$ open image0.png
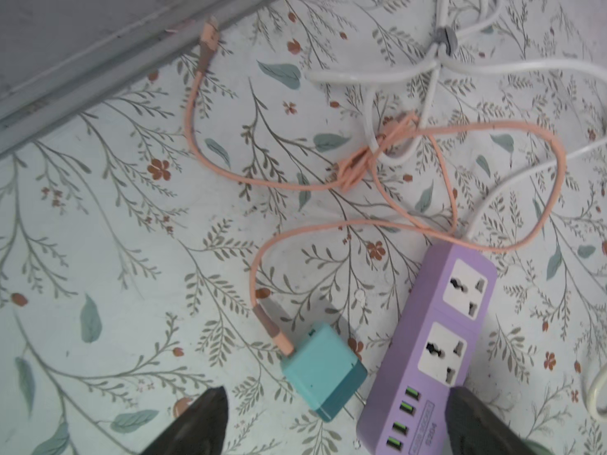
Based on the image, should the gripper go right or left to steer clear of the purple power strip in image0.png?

Left.

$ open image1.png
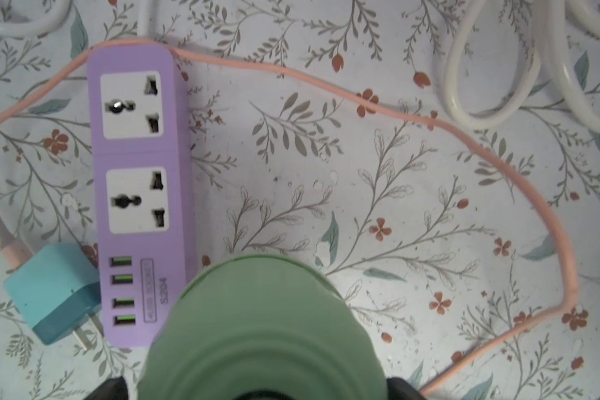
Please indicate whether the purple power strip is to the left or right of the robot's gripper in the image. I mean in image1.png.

Left.

